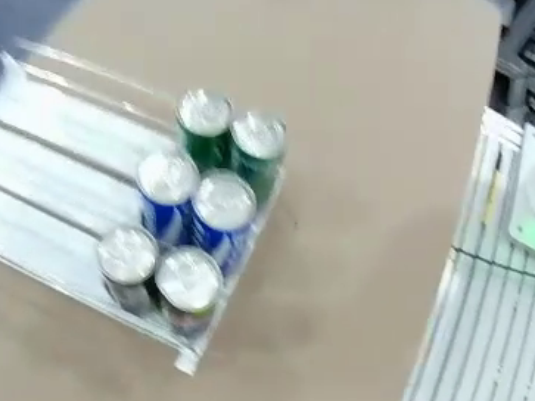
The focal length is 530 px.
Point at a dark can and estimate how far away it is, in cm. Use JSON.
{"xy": [128, 252], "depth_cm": 43.7}
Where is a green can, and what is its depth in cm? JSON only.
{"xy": [204, 112], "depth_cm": 46.5}
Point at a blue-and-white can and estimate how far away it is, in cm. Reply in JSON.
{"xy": [223, 204], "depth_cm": 43.6}
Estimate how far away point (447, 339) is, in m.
0.704
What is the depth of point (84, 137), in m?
0.603
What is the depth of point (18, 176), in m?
0.583
